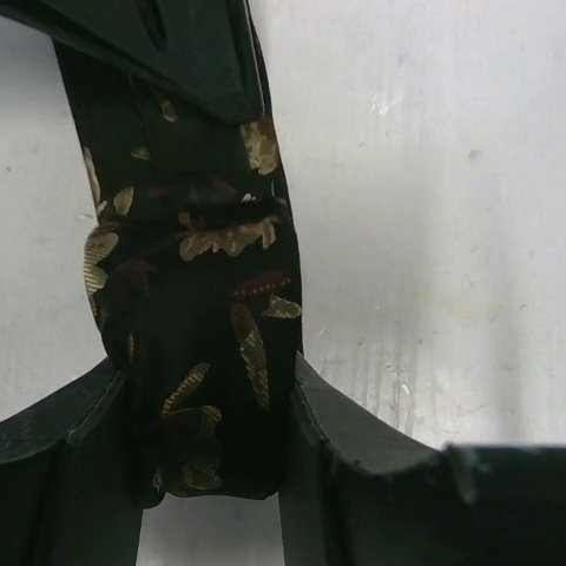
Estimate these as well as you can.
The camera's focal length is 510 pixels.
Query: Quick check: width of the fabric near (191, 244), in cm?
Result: Close to 4.5 centimeters.
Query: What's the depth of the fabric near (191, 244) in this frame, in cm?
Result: 10.7 centimeters, roughly.
